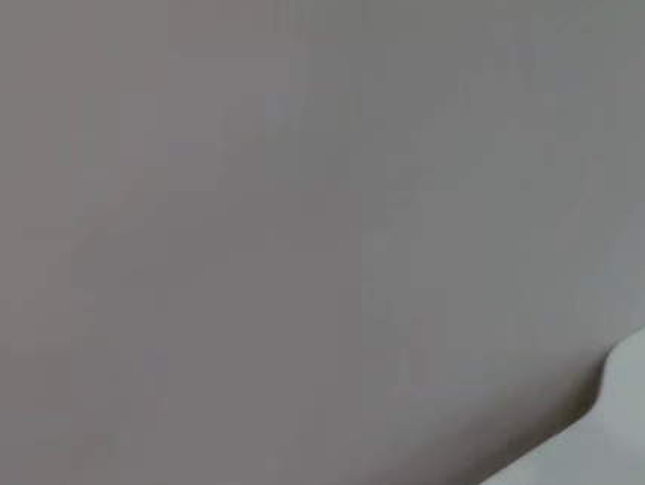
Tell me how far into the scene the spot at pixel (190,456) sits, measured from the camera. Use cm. 30.1 centimetres
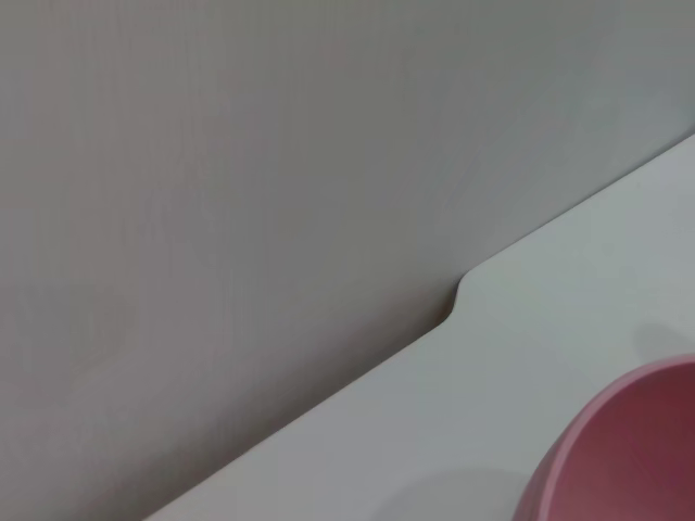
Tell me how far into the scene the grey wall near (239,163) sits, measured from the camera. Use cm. 26.7 centimetres
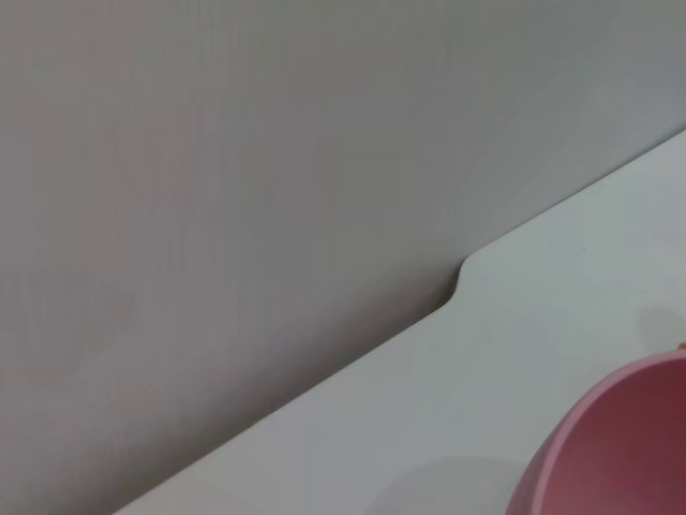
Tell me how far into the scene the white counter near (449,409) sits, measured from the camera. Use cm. 36.6 centimetres
